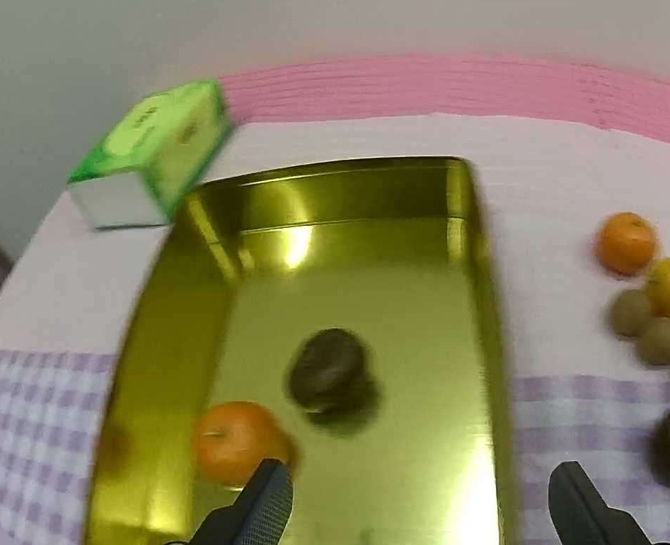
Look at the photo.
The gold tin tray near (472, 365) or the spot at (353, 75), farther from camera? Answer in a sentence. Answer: In this photo, of the gold tin tray near (472, 365) and the spot at (353, 75), the more distant one is the spot at (353, 75).
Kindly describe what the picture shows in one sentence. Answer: The picture shows a shiny gold-coloured tray holding an orange fruit and a dark brown round object, with a green box and further fruit-like items around it.
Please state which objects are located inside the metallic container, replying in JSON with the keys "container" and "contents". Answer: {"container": "gold-coloured metal tray", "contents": ["orange citrus fruit", "dark brown round object"]}
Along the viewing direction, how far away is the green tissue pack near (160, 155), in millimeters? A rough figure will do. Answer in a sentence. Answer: The photo places the green tissue pack near (160, 155) at a depth of 307 millimeters.
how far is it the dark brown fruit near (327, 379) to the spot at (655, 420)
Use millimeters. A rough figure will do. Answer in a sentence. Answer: The 3D distance between the dark brown fruit near (327, 379) and the spot at (655, 420) comes to 159 millimeters.
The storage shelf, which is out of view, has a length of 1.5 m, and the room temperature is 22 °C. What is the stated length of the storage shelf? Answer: The stated length is 1.5 m.
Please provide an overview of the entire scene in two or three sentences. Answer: A gold-coloured metal tray containing two round items stands on a surface covered with pale, pink and purple-and-white checked fabric. A green and white box lies beyond the tray to the left, while several round items in orange, yellow and brown are gathered on the right. Two dark gripper fingers are visible at the bottom edge of the image.
